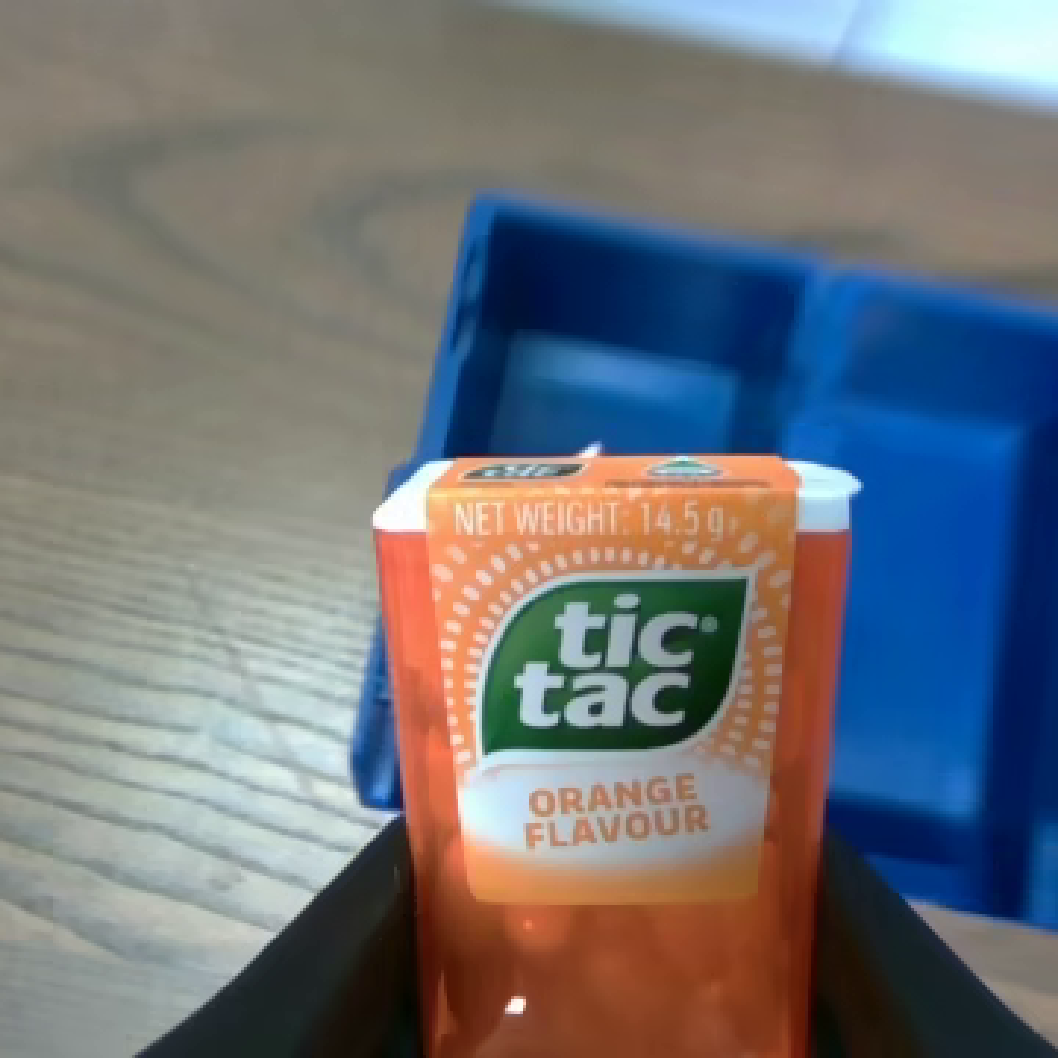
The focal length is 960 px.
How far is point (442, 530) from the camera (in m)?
0.07
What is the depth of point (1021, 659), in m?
0.31
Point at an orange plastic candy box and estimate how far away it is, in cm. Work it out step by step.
Pixel: (612, 586)
Edge pixels: (404, 756), (827, 756)
Span in pixels = 827 − 404 = 423 px
Physical span ≈ 3.4 cm
Depth = focal length × physical span / span in pixels = 960 × 3.4 / 423 = 7.7 cm
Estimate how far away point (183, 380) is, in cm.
32.8
